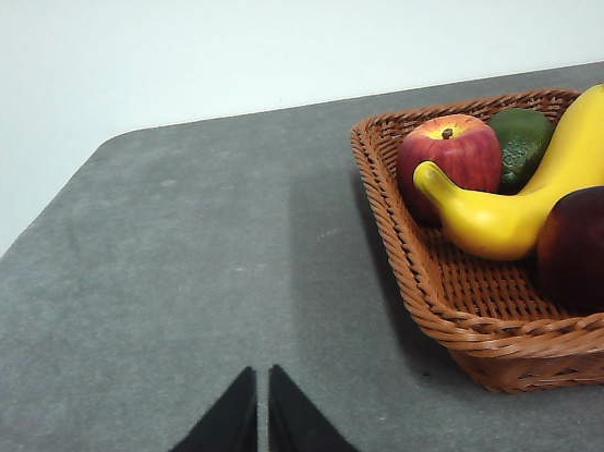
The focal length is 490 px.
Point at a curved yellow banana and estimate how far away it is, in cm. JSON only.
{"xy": [491, 226], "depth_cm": 28.1}
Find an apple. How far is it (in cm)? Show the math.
Location: (571, 236)
Edges: (570, 193), (570, 305)
Span in the image = 305 − 193 = 112 px
True span ≈ 5.9 cm
Depth = focal length × true span ÷ span in the image = 490 × 5.9 ÷ 112 = 25.8 cm
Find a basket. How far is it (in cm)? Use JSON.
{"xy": [515, 342], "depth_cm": 19.5}
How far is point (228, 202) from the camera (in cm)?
47.8
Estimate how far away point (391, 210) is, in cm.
29.2
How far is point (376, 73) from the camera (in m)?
0.687
